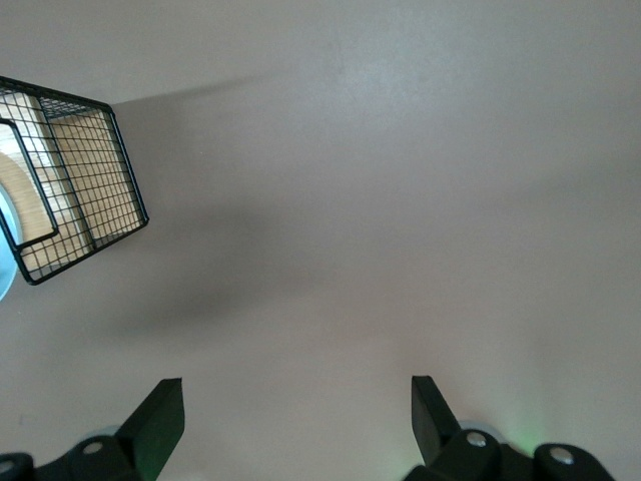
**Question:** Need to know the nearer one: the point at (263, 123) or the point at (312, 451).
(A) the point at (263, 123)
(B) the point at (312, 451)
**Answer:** (A) the point at (263, 123)

